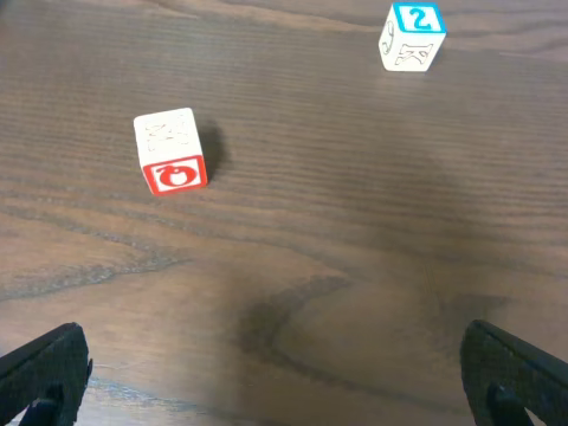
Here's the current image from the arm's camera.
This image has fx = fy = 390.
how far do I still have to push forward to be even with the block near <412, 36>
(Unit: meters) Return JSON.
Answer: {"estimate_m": 0.184}
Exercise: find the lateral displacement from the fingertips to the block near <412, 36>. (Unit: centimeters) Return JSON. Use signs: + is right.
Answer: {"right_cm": 8.6}
